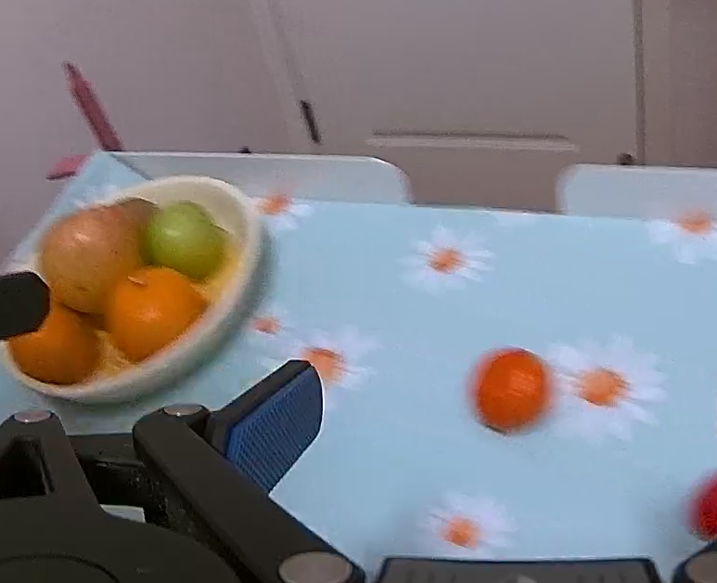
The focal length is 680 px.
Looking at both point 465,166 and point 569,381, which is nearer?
point 569,381

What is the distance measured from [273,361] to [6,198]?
0.78 meters

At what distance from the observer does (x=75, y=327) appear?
410 mm

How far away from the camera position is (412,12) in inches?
51.70

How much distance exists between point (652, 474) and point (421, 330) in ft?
0.51

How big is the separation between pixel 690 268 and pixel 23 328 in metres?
0.34

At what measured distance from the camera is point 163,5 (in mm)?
1210

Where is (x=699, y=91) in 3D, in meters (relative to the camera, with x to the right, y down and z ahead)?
(0.655, -0.385, 1.184)

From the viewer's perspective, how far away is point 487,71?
1.34m

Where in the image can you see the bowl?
(234,318)

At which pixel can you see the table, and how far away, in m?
(600, 267), 0.382 m

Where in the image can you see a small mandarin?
[512,388]

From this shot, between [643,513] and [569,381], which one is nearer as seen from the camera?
[643,513]

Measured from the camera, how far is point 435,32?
1.32m

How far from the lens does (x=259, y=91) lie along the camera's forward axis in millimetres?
1538

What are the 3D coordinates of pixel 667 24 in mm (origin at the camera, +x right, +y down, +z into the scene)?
(557, -490, 1112)

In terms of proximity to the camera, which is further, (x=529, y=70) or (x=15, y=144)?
(x=529, y=70)

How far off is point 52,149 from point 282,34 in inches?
25.46

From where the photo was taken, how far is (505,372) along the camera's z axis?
0.32 m

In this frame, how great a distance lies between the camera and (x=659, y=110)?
1.25 meters
